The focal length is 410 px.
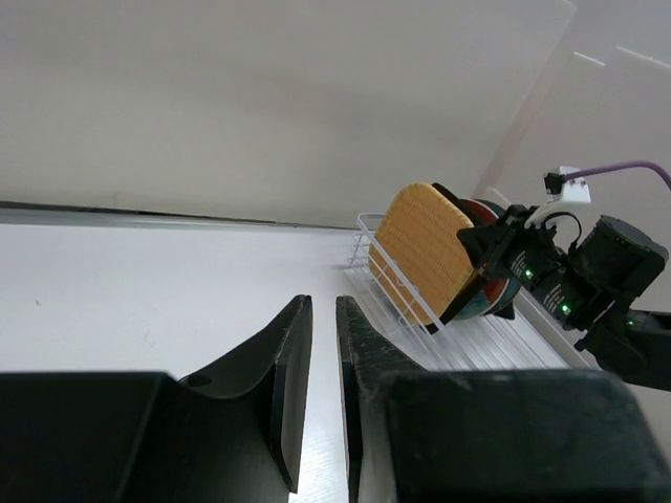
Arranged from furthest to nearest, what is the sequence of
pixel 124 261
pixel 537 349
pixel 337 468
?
pixel 537 349
pixel 124 261
pixel 337 468

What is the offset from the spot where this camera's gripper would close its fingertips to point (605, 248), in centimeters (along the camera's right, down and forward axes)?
(26.4, -2.5, 24.3)

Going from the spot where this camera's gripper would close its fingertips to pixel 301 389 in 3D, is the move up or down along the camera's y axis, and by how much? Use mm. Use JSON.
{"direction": "down", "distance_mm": 24}

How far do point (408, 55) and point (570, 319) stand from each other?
1.705ft

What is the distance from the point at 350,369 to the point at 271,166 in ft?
2.293

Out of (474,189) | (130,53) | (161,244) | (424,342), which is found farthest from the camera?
(474,189)

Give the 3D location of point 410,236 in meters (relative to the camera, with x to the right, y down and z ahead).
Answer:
(0.117, -0.034, 0.667)

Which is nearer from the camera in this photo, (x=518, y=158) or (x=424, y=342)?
(x=424, y=342)

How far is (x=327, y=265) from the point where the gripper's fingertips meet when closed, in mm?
623

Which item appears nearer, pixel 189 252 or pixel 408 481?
pixel 408 481

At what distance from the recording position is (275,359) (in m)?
0.087

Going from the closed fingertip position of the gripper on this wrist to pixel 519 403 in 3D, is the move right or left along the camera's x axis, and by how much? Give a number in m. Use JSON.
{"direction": "right", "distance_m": 0.020}

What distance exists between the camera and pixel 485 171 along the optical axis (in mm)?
1021

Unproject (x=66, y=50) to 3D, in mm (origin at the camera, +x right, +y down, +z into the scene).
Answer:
(-337, -256, 503)

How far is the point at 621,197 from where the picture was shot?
77.8cm

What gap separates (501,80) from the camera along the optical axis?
839 mm

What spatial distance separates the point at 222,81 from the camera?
607 millimetres

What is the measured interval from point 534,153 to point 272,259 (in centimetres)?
64.8

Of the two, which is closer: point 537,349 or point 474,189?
point 537,349

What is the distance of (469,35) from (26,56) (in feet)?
2.227

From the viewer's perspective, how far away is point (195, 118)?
62.7cm

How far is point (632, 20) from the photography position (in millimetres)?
778

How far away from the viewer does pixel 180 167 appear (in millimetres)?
670

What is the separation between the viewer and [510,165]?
3.239ft

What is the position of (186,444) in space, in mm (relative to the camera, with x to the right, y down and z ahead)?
(-16, 20, 44)

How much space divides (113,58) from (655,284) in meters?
0.941

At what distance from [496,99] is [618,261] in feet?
1.953
